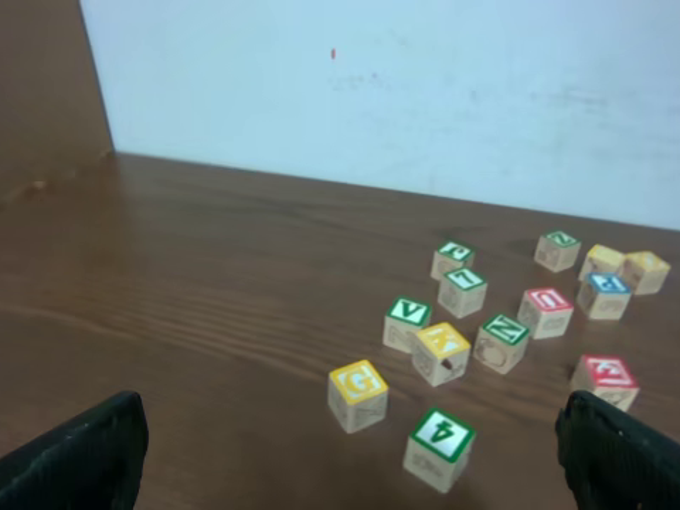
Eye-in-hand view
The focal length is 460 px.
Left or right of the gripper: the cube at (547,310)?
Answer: Hmm, right.
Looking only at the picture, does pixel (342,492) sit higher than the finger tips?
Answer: No.
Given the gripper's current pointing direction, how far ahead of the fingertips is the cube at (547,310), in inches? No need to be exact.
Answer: 10 in or so.
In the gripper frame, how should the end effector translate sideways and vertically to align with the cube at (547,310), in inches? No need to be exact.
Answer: Go 6 in right and 5 in down.
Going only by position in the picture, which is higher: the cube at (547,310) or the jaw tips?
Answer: In the picture, the cube at (547,310) appears higher than the jaw tips.
